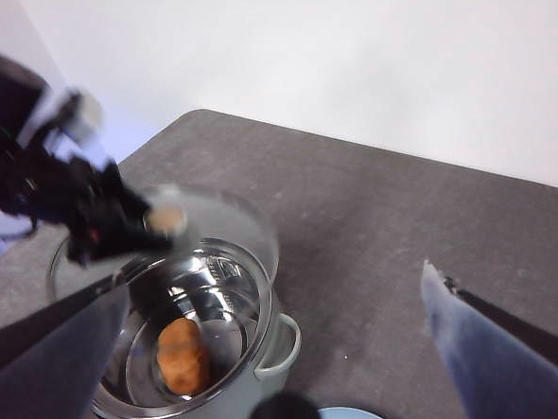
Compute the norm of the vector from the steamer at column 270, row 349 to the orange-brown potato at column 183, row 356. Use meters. 0.104 m
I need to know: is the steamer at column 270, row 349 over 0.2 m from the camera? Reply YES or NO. YES
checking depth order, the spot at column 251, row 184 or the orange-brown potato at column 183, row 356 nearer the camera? the orange-brown potato at column 183, row 356
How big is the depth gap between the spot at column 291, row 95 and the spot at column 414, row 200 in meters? 0.108 m
